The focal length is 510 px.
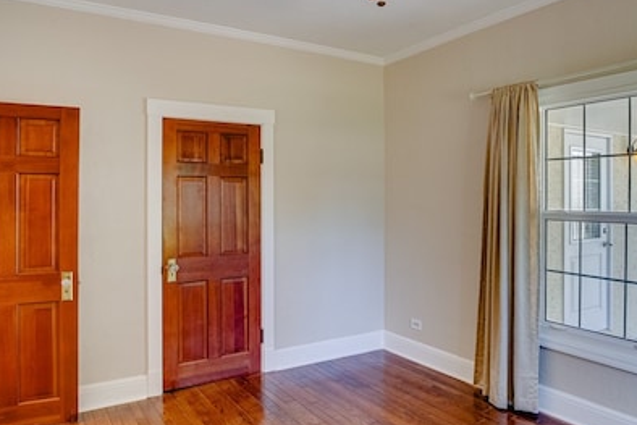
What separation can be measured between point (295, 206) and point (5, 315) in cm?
221

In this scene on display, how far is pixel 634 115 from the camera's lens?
302 centimetres

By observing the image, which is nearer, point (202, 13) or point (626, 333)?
point (626, 333)

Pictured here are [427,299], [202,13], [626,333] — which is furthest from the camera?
[427,299]

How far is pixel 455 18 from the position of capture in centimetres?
373

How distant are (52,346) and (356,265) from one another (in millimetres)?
2517

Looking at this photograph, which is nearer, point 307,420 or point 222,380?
point 307,420

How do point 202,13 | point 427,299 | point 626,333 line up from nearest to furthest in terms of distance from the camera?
point 626,333 < point 202,13 < point 427,299

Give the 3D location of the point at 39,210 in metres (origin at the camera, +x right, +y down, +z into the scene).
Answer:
(-1.77, -0.01, 3.28)

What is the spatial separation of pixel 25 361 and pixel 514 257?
3217 millimetres

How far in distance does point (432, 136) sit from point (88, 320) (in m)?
3.01

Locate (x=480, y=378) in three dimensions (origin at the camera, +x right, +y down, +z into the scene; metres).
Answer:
(1.18, 1.20, 3.68)

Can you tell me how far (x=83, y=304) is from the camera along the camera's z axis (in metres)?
3.56

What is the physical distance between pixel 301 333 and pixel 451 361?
4.20 feet

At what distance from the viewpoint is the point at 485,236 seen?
3.58 m

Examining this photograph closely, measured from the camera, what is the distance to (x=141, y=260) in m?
3.75

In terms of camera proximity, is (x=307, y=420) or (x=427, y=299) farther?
(x=427, y=299)

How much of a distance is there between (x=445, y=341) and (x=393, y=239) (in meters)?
1.04

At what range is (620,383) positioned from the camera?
3010 mm

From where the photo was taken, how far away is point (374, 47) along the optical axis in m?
4.47

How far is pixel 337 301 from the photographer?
183 inches

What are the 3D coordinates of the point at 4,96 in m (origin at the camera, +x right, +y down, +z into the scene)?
(-2.02, -0.75, 3.30)

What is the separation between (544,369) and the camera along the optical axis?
342cm
